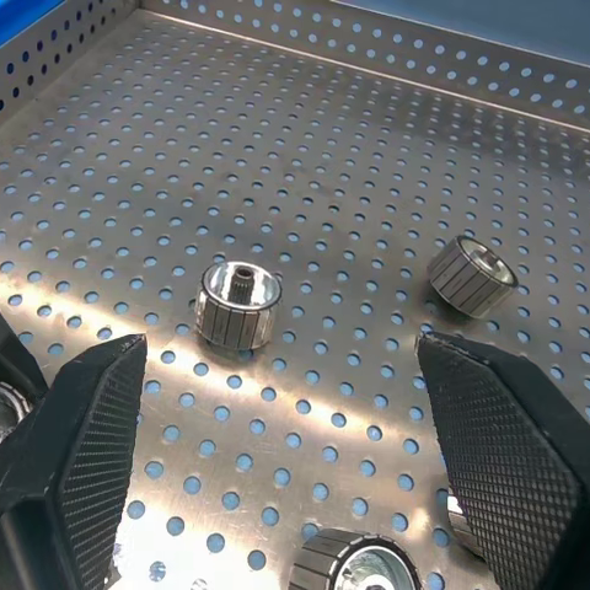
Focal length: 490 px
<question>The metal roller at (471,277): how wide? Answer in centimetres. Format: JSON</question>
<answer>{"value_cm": 3.7}</answer>
